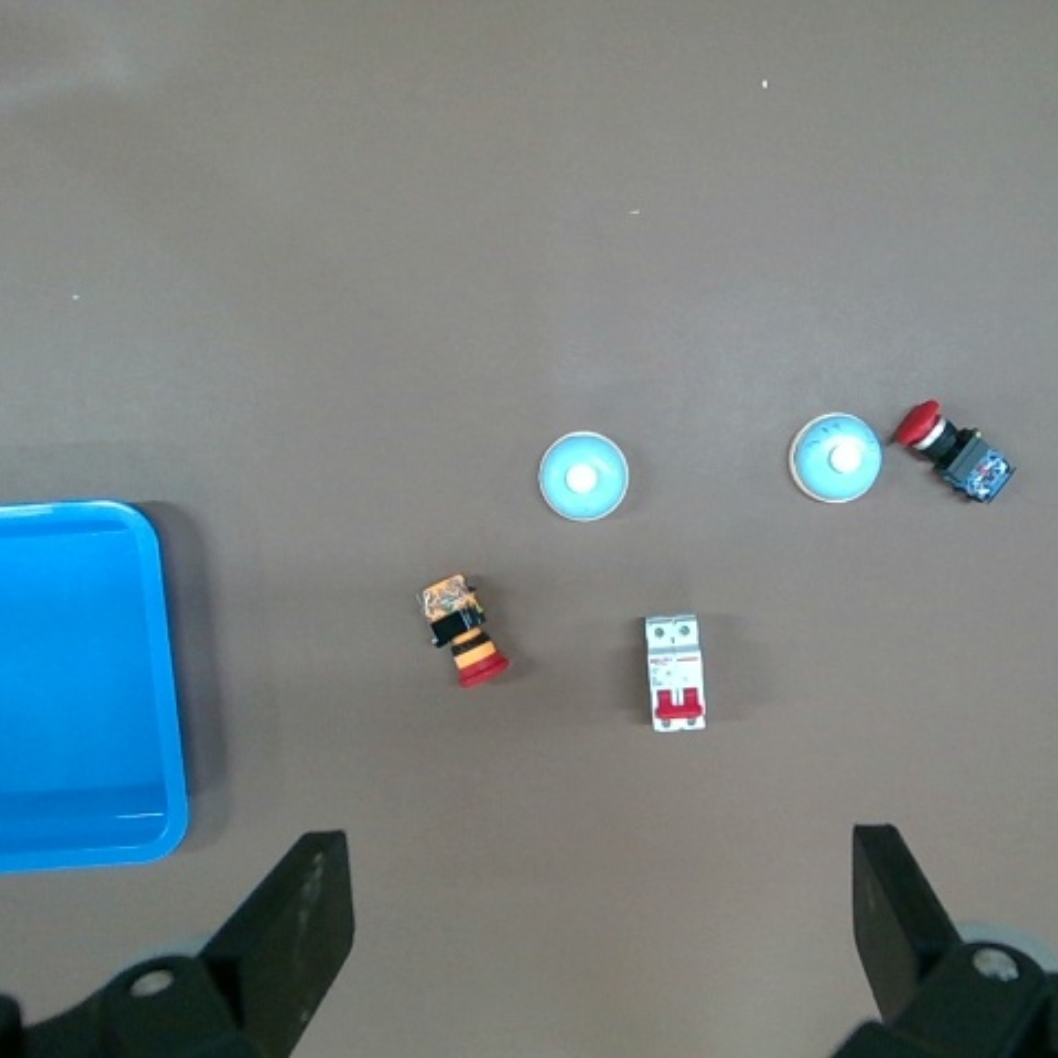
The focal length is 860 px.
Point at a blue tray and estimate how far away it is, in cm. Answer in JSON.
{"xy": [62, 695], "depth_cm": 62.5}
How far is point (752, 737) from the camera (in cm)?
63.8
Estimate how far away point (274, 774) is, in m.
0.635
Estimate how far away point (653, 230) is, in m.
0.606
